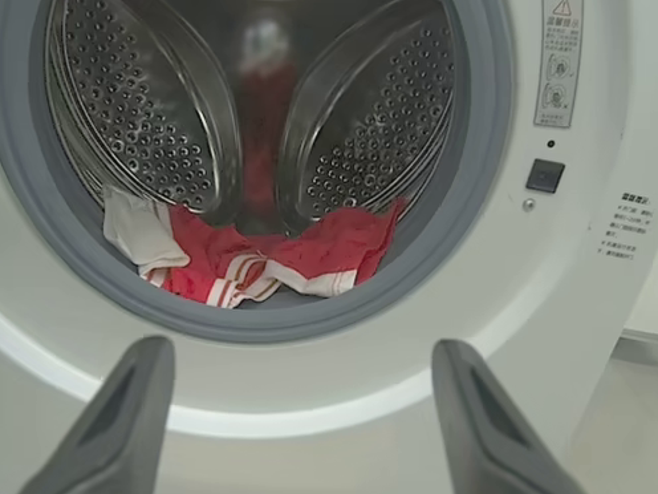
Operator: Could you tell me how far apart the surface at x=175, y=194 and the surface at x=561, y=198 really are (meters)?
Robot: 0.281
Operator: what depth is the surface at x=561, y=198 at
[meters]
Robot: 0.440
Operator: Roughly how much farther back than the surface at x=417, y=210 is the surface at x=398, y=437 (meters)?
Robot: 0.067
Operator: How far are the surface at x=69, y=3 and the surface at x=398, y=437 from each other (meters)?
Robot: 0.397
